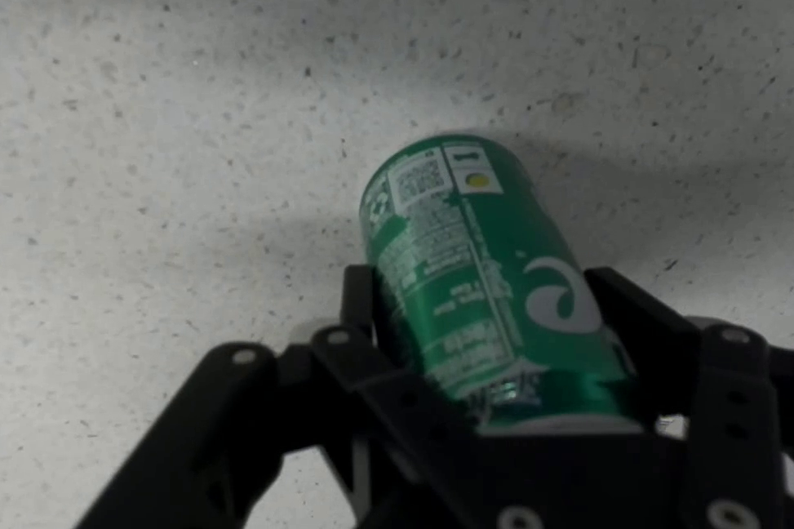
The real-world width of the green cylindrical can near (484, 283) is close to 0.05 m.
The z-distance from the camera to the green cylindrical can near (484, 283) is 0.13 m.
